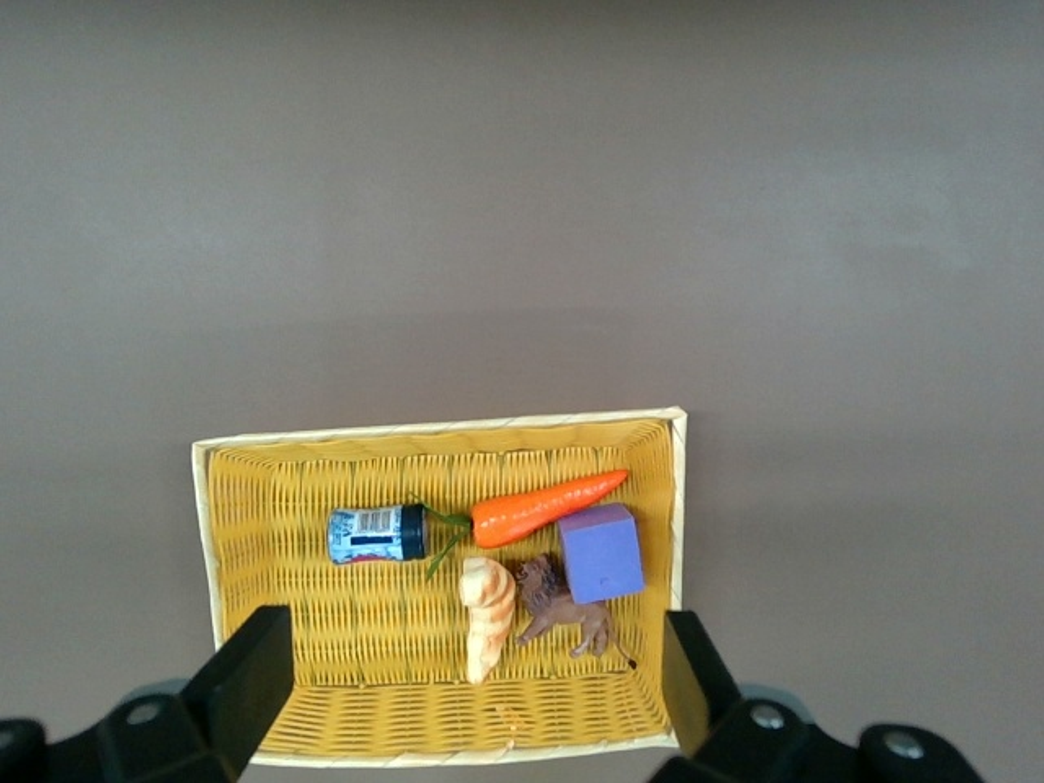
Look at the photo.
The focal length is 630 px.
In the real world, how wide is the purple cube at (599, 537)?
6.1 cm

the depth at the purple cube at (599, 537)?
51.2 cm

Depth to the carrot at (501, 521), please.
53.3 cm

